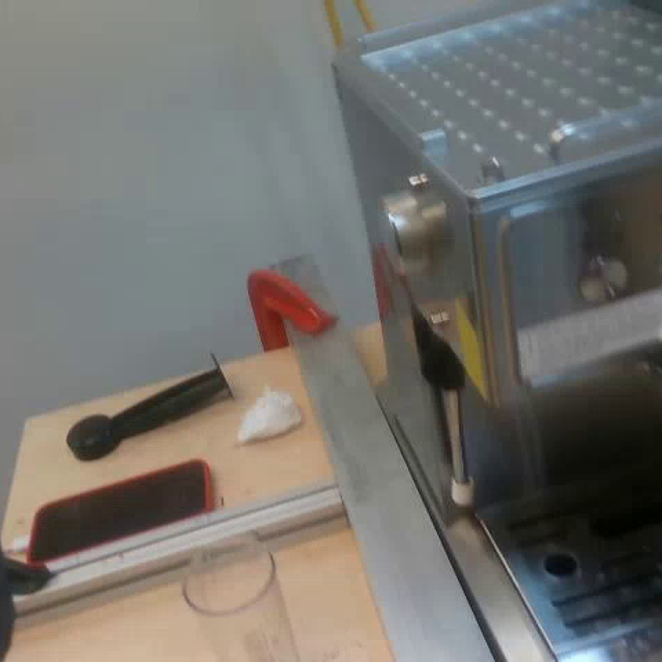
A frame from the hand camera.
Q1. Teleop here, how wide is the white crumpled tissue so I can set the jaws?
A1. Just about 54 mm.

Q2. dist the espresso machine near column 548, row 276 to the red-cased phone near column 122, row 509?
A2. 447 mm

Q3. How much distance separates the camera from the round knob?
A3. It's roughly 388 mm from the lens.

Q4. I need to know which of the thin steam wand and the white crumpled tissue is farther from the camera.
A4. Looks like the white crumpled tissue.

